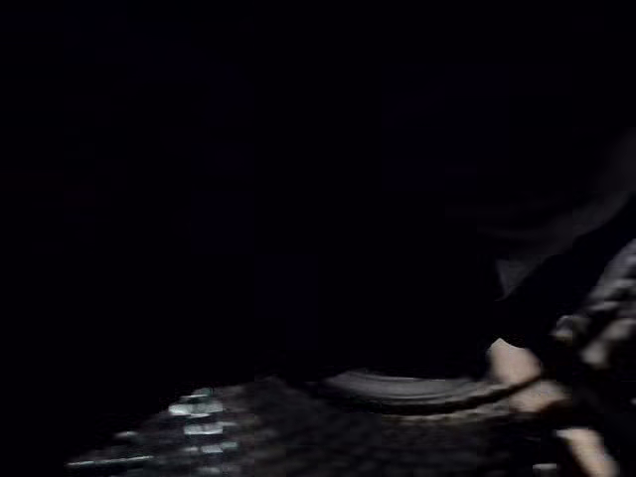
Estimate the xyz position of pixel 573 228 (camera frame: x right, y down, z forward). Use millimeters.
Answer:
(78, -6, 95)

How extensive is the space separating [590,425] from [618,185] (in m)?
0.145

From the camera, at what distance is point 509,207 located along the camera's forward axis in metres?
0.077

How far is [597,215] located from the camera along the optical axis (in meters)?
0.096

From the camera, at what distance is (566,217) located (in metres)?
0.090

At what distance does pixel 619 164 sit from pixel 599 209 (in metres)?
0.019

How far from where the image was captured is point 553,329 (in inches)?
6.02

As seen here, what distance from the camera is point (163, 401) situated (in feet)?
0.267

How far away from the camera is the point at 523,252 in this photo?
3.76 inches

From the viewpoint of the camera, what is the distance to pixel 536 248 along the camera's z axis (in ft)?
0.311

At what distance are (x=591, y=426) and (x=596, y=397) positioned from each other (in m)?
0.029

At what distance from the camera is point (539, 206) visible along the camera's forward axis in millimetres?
82

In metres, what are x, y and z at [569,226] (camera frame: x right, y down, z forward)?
(0.076, -0.007, 0.094)

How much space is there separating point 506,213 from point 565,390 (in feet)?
0.451

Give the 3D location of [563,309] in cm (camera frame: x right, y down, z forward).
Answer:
(11.8, 3.1, 15.0)

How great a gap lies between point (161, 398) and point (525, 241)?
0.367 ft

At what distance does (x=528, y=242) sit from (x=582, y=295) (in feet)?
0.306

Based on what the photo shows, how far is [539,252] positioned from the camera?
0.320 feet
